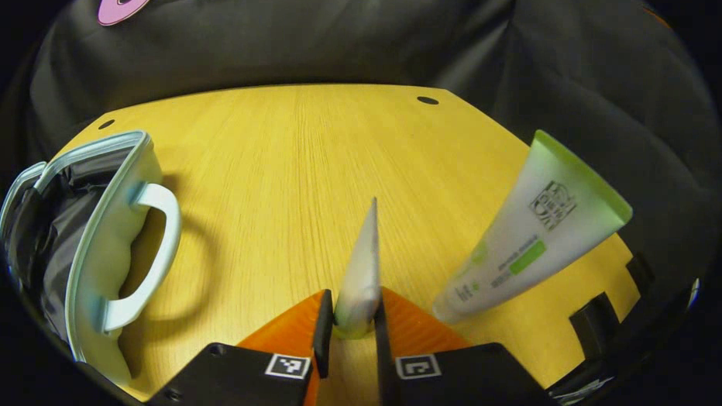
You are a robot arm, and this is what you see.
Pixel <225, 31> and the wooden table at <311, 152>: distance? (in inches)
18.7
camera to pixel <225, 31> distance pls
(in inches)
15.4
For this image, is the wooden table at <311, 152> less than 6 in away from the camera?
no
